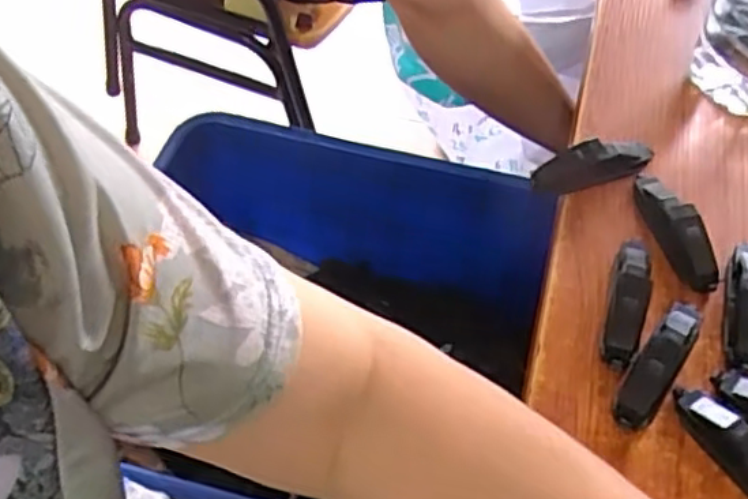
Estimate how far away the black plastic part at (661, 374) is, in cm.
39.0
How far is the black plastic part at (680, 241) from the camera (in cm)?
44.2
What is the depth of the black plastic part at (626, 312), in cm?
41.1
